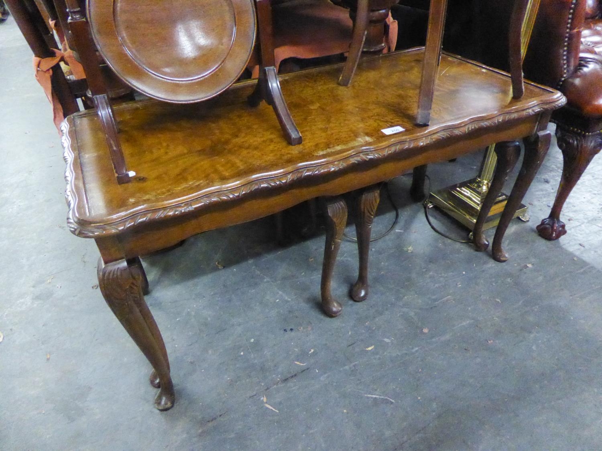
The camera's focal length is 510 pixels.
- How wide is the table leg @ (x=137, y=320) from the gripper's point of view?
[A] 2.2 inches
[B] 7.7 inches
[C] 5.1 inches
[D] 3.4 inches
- A
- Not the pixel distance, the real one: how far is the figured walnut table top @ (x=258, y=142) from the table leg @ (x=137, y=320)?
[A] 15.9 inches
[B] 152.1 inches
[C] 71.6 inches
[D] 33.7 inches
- A
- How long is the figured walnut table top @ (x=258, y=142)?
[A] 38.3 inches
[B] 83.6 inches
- A
